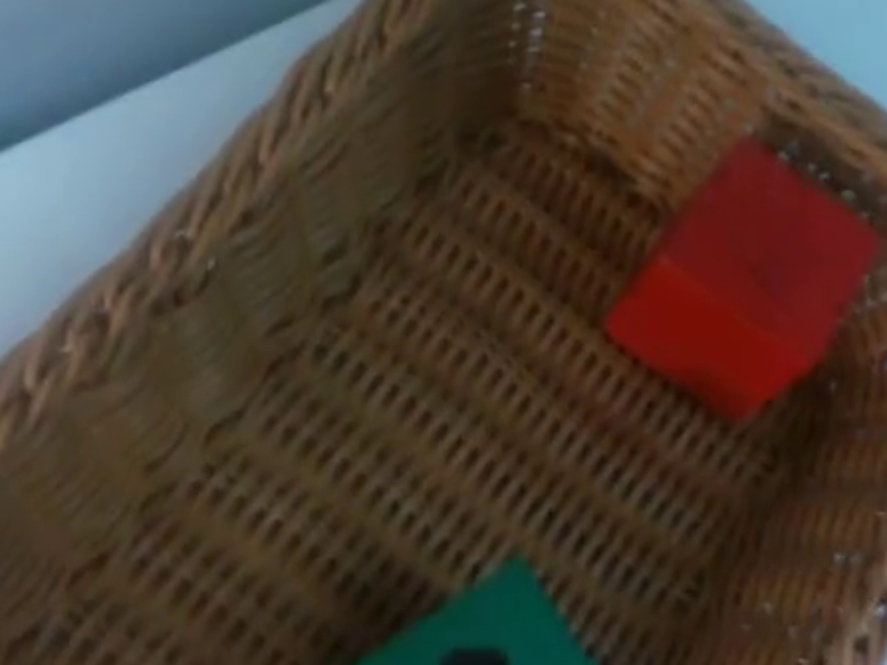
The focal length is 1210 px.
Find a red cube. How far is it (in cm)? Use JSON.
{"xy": [731, 308], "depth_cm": 31.3}
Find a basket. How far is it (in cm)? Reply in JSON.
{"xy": [344, 392], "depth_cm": 32.6}
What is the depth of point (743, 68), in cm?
34.4
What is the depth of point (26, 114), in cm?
37.3
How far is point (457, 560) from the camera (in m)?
0.323
